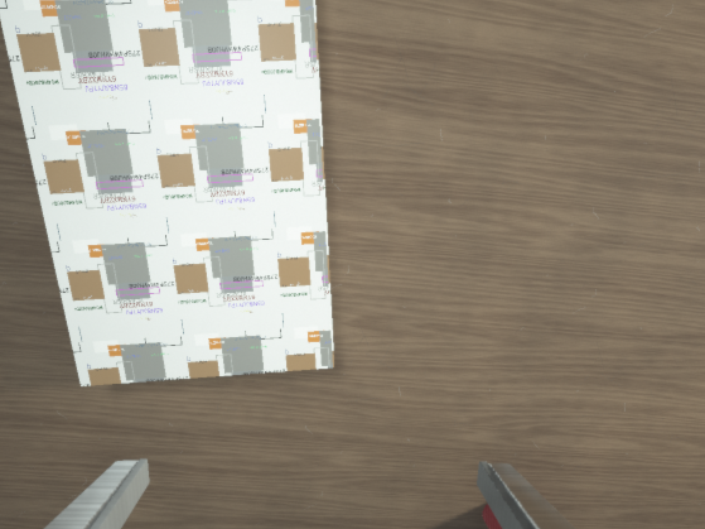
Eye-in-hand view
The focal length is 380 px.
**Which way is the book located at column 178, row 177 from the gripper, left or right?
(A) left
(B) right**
A

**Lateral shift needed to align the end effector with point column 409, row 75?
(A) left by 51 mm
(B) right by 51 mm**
B

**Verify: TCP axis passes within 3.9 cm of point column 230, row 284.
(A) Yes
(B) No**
B

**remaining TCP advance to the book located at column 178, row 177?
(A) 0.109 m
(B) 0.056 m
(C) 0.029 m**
A

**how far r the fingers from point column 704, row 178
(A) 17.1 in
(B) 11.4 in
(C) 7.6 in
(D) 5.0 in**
B

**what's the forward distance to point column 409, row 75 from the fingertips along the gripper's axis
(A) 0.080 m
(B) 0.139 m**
B

